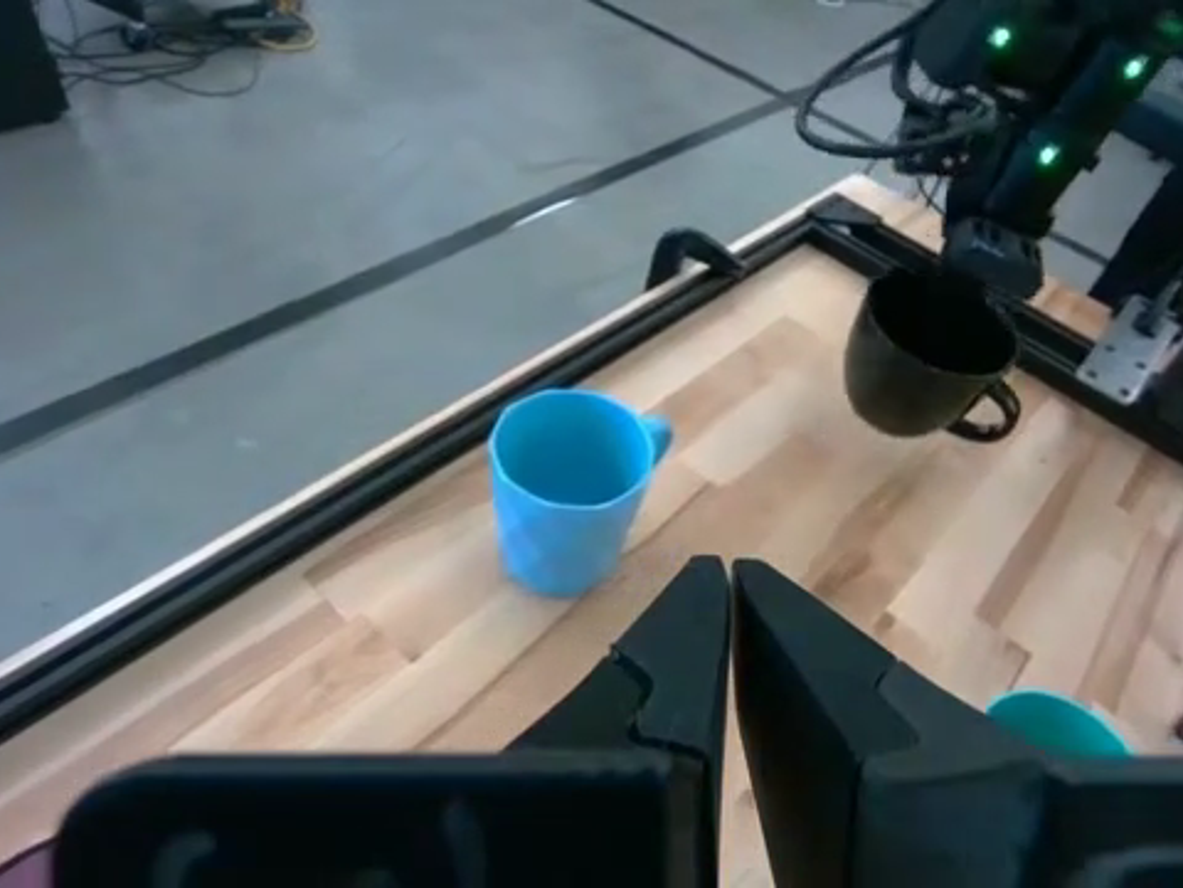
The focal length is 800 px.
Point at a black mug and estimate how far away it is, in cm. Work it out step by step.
Location: (932, 304)
Edge pixels: (846, 355), (1016, 355)
Span in pixels = 1016 − 846 = 170 px
True span ≈ 10.7 cm
Depth = focal length × true span ÷ span in pixels = 800 × 10.7 ÷ 170 = 50.4 cm
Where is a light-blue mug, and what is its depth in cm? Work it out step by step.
Location: (577, 447)
Edge pixels: (518, 582), (601, 392)
Span in pixels = √((601 − 518)² + (582 − 392)²) = 207 px
True span ≈ 12.2 cm
Depth = focal length × true span ÷ span in pixels = 800 × 12.2 ÷ 207 = 47.1 cm
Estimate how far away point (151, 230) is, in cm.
204.9
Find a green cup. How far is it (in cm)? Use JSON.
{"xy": [1041, 716], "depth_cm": 35.0}
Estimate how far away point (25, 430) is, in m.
1.58
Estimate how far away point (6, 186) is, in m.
2.08
